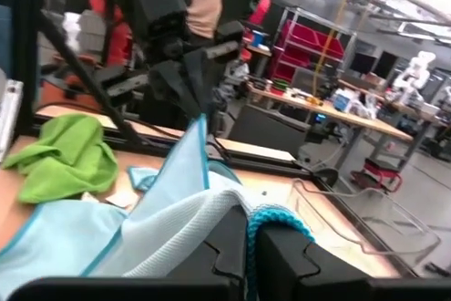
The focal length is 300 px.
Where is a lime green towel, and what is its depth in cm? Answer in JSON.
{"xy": [66, 163], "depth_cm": 47.7}
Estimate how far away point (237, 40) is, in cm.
36.2
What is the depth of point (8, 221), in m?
0.388
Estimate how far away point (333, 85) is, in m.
3.156
